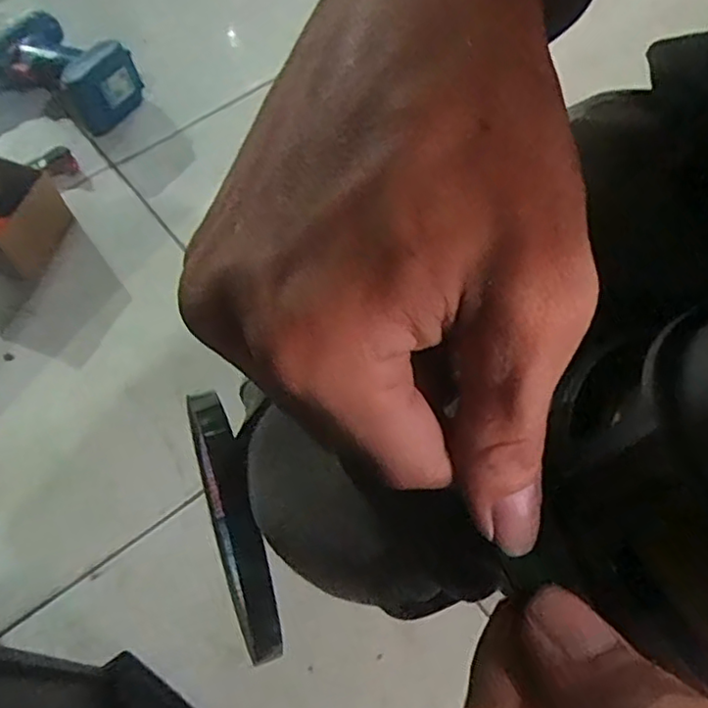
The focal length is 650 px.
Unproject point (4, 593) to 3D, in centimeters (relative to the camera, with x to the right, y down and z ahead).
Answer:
(-28.5, 19.6, 52.0)

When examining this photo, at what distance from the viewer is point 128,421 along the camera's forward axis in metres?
0.579

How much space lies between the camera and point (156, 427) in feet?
1.881

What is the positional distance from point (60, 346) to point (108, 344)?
4.5cm

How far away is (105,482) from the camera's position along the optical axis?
1.815 feet

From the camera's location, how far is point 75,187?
2.385 feet

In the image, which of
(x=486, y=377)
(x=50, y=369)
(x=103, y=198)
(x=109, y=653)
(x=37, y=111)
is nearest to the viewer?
(x=486, y=377)

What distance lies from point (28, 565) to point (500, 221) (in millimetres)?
544

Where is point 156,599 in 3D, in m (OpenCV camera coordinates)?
(-0.160, 0.198, 0.516)

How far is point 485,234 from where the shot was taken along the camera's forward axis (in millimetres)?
118

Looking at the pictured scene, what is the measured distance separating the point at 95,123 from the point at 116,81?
54mm

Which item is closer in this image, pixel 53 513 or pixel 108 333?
pixel 53 513

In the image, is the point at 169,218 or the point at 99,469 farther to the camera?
the point at 169,218

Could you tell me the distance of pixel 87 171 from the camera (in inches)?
28.90

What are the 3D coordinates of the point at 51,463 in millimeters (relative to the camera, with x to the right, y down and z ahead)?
(-267, 97, 565)

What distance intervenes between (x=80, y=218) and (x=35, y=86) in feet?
0.757

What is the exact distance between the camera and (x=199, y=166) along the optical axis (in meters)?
0.732

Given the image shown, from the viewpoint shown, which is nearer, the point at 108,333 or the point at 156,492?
the point at 156,492

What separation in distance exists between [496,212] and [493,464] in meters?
0.055

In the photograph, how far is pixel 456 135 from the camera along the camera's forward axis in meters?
0.118

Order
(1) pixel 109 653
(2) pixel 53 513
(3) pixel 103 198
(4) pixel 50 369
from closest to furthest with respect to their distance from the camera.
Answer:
(1) pixel 109 653
(2) pixel 53 513
(4) pixel 50 369
(3) pixel 103 198

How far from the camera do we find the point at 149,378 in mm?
604

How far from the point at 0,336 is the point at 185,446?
0.233 meters
